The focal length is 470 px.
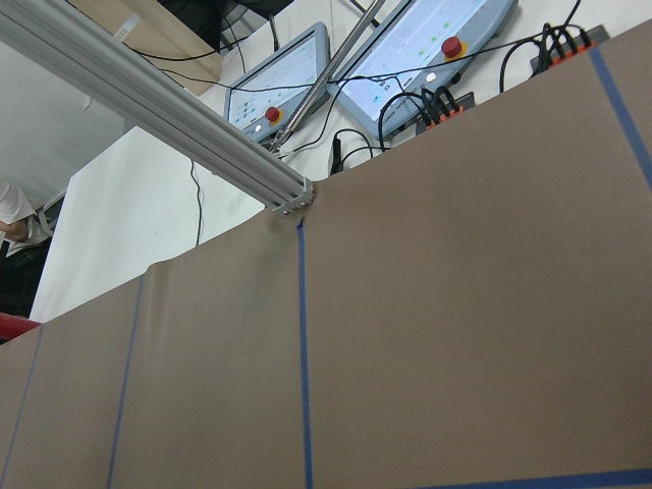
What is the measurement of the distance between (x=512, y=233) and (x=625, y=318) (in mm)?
128

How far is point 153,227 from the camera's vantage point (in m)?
1.15

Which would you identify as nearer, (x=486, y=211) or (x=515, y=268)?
(x=515, y=268)

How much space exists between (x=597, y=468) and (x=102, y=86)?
0.55m

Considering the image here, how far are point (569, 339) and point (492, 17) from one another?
0.53 m

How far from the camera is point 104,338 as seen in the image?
86.1 centimetres

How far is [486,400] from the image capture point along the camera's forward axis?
424mm

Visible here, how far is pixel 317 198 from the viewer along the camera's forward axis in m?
0.67

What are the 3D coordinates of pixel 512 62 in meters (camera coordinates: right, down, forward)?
(0.277, -0.267, 0.697)

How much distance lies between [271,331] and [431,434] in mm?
254

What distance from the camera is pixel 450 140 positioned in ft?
1.88

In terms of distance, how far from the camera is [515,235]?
47.3 centimetres

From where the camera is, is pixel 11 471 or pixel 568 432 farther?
pixel 11 471

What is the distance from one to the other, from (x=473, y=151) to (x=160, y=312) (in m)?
0.56

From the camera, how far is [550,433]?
38.5 cm

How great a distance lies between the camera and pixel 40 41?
428 mm

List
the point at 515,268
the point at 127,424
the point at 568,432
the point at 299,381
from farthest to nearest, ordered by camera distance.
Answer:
the point at 127,424 → the point at 299,381 → the point at 515,268 → the point at 568,432

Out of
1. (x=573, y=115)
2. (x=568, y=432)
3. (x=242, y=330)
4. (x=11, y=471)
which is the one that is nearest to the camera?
(x=568, y=432)

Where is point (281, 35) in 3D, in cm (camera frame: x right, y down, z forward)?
(-11.2, -51.8, 117.2)

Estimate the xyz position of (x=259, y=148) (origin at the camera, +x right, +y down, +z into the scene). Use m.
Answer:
(-0.087, -0.122, 0.608)

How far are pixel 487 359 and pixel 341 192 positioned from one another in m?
0.30

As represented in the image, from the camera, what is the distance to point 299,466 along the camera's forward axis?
1.675 feet

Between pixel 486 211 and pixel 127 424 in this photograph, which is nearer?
pixel 486 211
